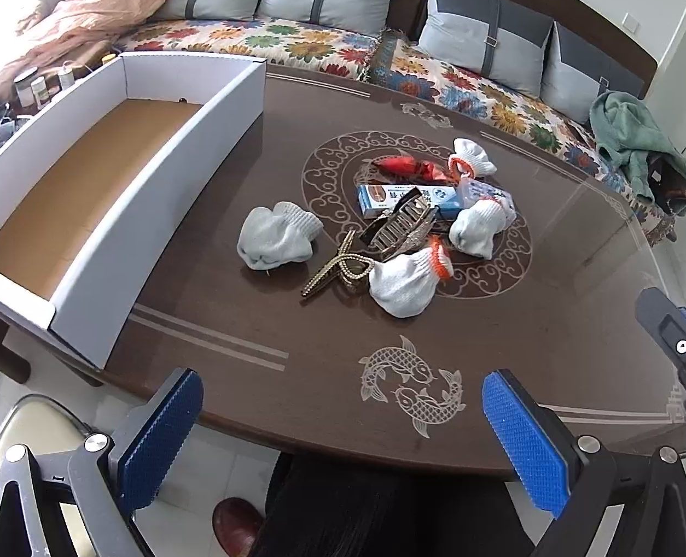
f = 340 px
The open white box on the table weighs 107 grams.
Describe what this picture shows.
A brown table holds a pile of rolled-up white fabric bundles, hair clips and small packages beside an open white box, with blue-padded gripper fingers in front and a floral-covered seat with cushions behind.
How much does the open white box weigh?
107 grams
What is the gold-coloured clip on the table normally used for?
Holding hair in place
Depth of the table at (540,332) from the viewer, in centimeters? Roughly is fine. Write numbers in words.
thirty-eight centimetres
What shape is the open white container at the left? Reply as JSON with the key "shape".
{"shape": "rectangular"}
